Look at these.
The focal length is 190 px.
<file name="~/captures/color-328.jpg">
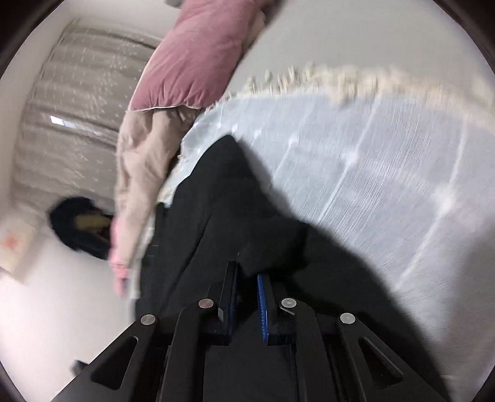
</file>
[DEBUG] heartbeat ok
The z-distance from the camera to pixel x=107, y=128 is 140 cm.
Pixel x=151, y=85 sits 43 cm from the camera.
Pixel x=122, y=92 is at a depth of 129 cm.
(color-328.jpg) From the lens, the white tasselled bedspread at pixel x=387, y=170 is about 9 cm away.
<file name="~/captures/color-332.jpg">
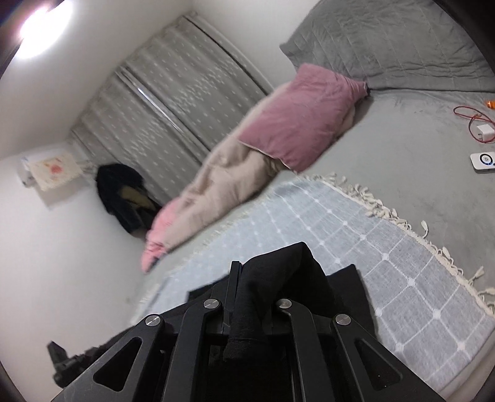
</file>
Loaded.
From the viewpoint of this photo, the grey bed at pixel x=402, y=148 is 37 cm away.
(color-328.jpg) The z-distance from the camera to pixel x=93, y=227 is 150 cm.
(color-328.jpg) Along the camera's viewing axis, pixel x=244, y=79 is 31 cm out.
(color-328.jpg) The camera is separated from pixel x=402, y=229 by 8 cm.
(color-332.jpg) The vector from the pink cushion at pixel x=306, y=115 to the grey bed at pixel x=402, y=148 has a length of 42 cm.
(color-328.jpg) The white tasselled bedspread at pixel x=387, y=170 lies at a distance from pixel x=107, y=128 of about 218 cm.
